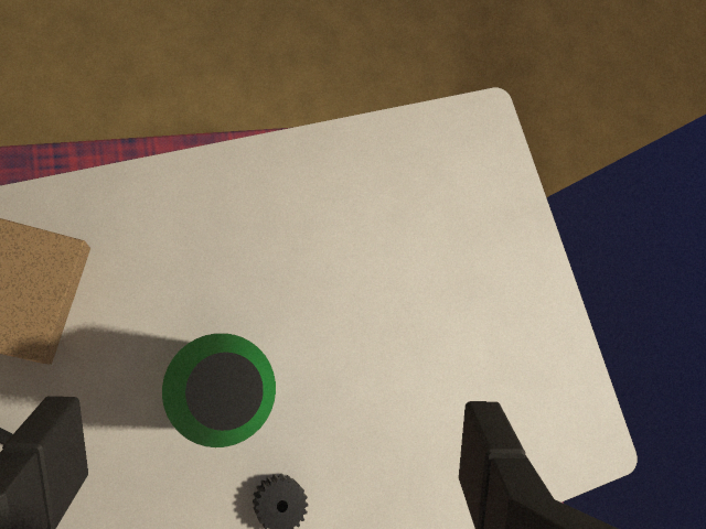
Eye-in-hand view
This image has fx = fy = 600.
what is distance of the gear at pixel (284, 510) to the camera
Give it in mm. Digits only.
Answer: 362
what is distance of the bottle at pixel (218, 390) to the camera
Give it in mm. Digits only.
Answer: 231
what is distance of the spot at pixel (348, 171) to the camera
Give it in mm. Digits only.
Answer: 435
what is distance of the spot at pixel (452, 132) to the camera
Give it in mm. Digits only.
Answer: 463
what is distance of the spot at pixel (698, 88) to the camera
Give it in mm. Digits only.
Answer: 1507
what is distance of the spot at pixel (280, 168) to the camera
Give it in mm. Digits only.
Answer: 423
